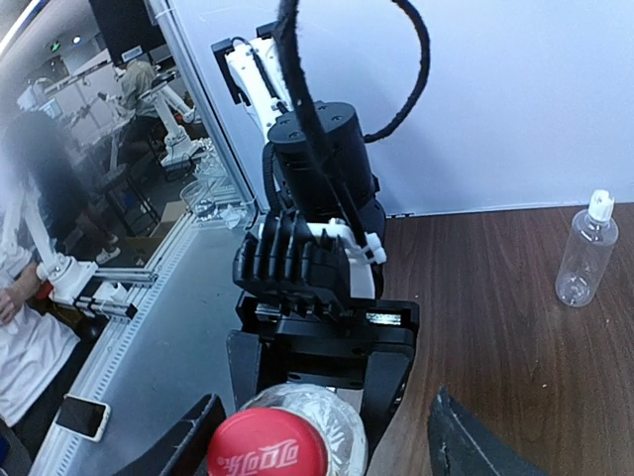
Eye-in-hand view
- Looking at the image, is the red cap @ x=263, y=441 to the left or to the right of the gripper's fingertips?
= left
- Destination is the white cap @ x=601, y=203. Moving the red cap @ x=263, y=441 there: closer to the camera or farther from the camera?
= farther
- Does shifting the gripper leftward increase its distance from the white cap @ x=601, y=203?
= Yes
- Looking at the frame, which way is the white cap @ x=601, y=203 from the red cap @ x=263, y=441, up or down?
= up
